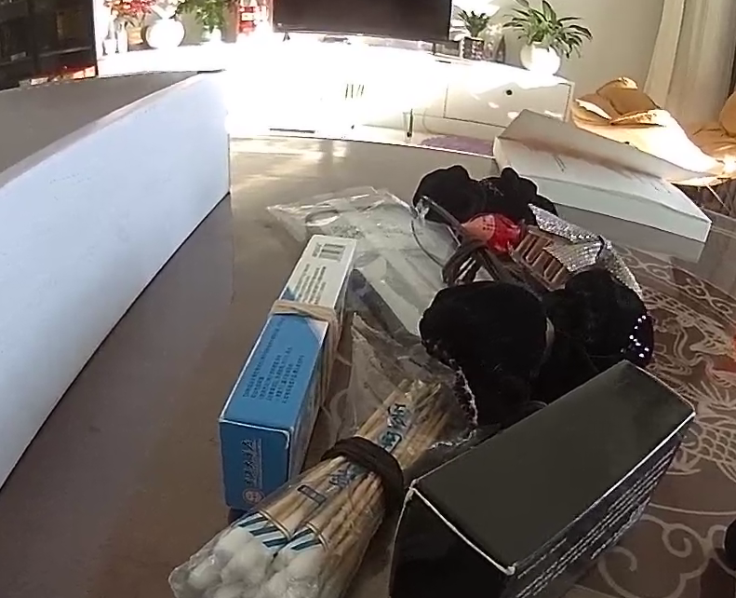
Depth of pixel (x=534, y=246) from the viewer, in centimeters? 29.4 cm
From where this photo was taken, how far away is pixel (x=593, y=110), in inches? 80.8 in
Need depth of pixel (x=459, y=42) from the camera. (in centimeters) 279.1 cm
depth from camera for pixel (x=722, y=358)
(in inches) 12.3 in
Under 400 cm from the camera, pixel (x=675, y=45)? Yep
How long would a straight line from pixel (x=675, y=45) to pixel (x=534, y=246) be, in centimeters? 284.9 cm
